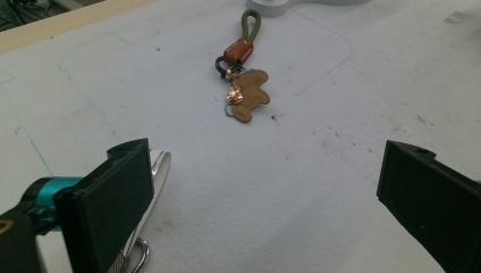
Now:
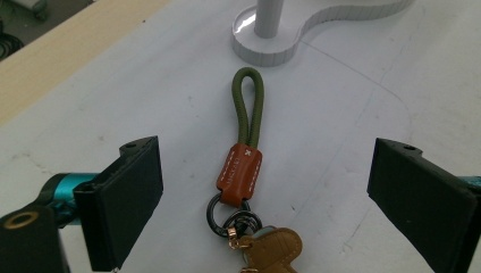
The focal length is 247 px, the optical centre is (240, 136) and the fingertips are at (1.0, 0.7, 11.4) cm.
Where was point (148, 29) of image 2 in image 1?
out of view
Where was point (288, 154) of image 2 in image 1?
[270, 53]
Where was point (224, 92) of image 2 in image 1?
[236, 23]
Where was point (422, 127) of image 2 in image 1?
[358, 54]
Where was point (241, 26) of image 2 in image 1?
out of view
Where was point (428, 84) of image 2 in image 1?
[368, 37]
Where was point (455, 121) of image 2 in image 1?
[381, 54]
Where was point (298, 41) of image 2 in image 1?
[288, 7]
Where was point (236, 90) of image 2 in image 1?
[243, 19]
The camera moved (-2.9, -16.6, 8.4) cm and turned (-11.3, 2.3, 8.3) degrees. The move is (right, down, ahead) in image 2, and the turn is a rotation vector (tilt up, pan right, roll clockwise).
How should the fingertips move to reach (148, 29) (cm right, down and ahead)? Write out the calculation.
In image 1: out of view, so can't triangulate
Estimated depth: about 22.4 cm
Right of the camera: about -8.5 cm
Down from the camera: about -9.8 cm
From the fingertips = (right, down, depth) - fingertips = (-8.5, -9.8, 22.4) - (1.0, 0.7, 11.4) = (-9.5, -10.5, 11.0) cm
Between the fingers? no
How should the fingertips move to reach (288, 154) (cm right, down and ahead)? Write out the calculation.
In image 1: (270, 53)
Lens distortion: small
Corrected for the turn = (270, 53) rotated by (11.3, -2.3, -8.3) degrees = (245, -9)
Parallax in y = -9 - 154 = -163 px
Pixels from centre = -9 - 136 = -145 px
Depth = (focal length * move down - pixels from centre * move ahead) / parallax = (247 * (-16.6) - (-145) * 8.4) / (-163) = (-4100.2 - (-1218)) / (-163) = -2882.2 / (-163) = 17.7 cm
Right of the camera = (x - centre x) * depth / focal length = (288 - 240) * 17.7 / 247 = 3.4 cm
Down from the camera = (y - centre y) * depth / focal length = (154 - 136) * 17.7 / 247 = 1.3 cm
From the fingertips = (right, down, depth) - fingertips = (3.4, 1.3, 17.7) - (1.0, 0.7, 11.4) = (2.4, 0.6, 6.3) cm
Between the fingers? no
